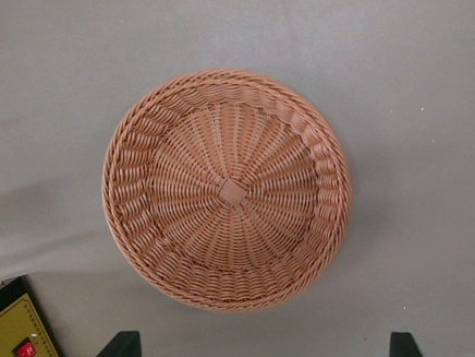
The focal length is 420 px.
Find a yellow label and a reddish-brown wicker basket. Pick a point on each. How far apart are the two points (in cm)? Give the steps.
Yellow label: pixel (17, 344), depth ~ 52.8 cm
Reddish-brown wicker basket: pixel (228, 186), depth ~ 53.6 cm
Gap across the image ~ 33.1 cm
Depth gap = 53.6 - 52.8 = 0.8 cm
Distance = sqrt(gap across the image**2 + depth gap**2) = sqrt(33.1**2 + 0.8**2) = 33.1 cm
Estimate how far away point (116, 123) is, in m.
0.528
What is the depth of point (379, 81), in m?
0.518
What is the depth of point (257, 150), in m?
0.525
